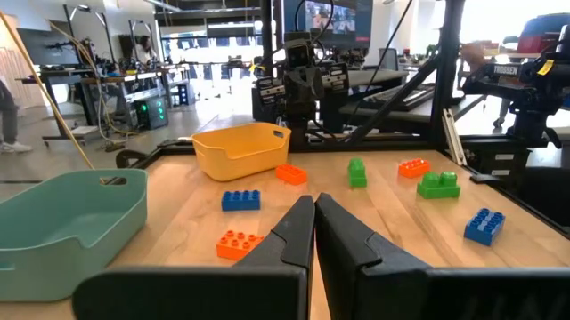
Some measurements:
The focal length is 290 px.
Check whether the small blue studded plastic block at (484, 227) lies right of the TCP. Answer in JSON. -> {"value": true}
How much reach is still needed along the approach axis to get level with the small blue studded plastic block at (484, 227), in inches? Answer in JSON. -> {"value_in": 9.0}
